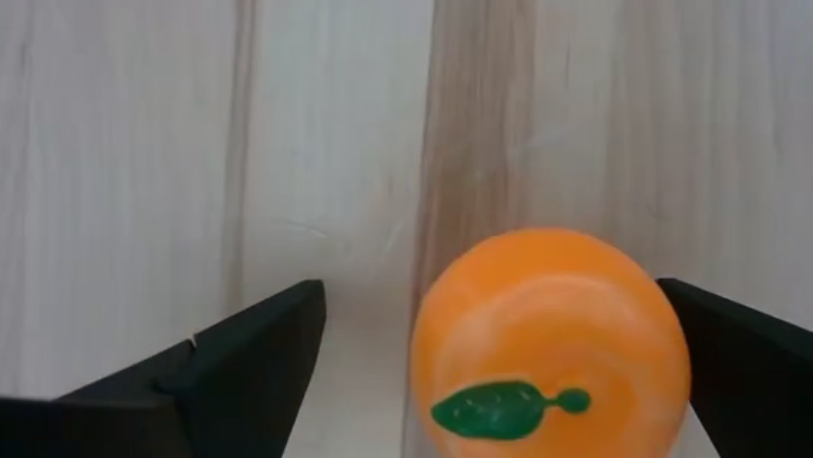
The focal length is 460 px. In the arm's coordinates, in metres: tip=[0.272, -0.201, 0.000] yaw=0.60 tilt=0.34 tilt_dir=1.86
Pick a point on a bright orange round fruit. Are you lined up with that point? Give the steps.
Bright orange round fruit: pixel (546, 347)
Where the gripper would land: (493, 304)
Gap right in the picture ≈ 0.004 m
Gap up in the picture ≈ -0.001 m
Picture right, in the arm's axes = (cos(yaw), sin(yaw)) = (cos(0.60), sin(0.60)) = (0.825, 0.565)
Picture up, in the arm's axes = (-sin(yaw), cos(yaw)) = (-0.565, 0.825)
Move = gap right × picture right + gap up × picture up = 0.004 × (0.825, 0.565) + (-0.001) × (-0.565, 0.825) = (0.004, 0.001) m
Target = tip + move = (0.272, -0.201) + (0.004, 0.001) = (0.276, -0.200) m
Distance to move = √(0.004² + 0.001²) = 0.004 m
Lined up (within 0.02 m)? 0.004 < 0.02, so yes
